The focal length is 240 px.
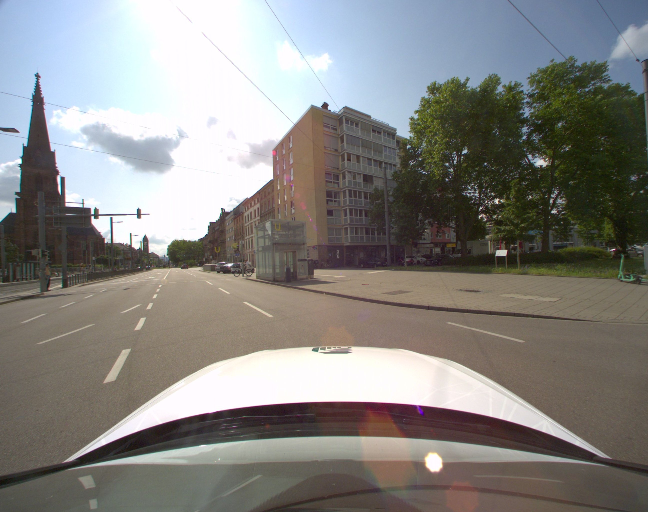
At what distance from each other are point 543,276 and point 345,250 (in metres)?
25.1

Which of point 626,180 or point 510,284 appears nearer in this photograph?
point 510,284

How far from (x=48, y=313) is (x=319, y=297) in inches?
386

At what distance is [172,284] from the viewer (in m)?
17.9

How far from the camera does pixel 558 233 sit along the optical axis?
3110cm

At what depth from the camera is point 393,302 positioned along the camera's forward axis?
7.98 m

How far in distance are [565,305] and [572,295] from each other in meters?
1.88

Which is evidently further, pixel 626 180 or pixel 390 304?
pixel 626 180

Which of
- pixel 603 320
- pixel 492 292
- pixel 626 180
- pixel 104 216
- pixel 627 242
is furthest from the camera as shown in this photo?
pixel 627 242

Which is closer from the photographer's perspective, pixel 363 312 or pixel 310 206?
pixel 363 312

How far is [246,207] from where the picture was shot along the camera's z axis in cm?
6410

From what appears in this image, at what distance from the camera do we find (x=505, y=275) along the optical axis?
1420 centimetres

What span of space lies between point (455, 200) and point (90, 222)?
3220cm

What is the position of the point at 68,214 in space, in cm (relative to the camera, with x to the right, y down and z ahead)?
(-1950, -294, 1821)

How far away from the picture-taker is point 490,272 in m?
15.4

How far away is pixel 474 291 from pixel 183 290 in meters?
15.0

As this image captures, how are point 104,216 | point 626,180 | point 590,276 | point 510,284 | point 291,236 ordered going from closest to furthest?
1. point 510,284
2. point 590,276
3. point 291,236
4. point 104,216
5. point 626,180

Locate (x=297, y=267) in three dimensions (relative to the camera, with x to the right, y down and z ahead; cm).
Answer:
(-227, 95, 1780)

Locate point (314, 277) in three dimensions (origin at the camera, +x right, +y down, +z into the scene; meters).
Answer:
(-1.12, 1.90, 19.99)

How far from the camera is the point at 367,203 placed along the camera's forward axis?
37.3 m

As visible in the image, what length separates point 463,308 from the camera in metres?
6.79

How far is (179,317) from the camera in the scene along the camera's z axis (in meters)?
7.20

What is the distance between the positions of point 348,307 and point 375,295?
2.06 metres
